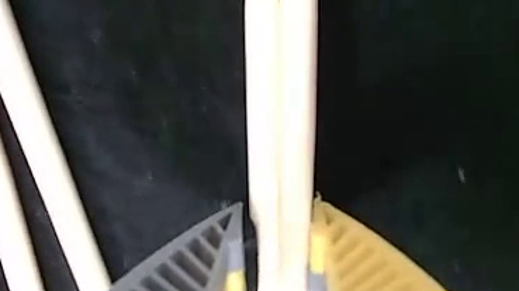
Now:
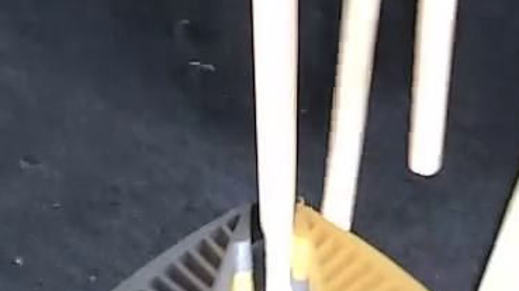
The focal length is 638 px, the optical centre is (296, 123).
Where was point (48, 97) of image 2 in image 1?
out of view
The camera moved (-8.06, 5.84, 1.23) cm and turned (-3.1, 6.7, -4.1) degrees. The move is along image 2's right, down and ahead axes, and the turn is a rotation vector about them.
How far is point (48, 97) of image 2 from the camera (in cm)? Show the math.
Match in image 1: out of view, so can't triangulate
Depth ≈ 12.8 cm
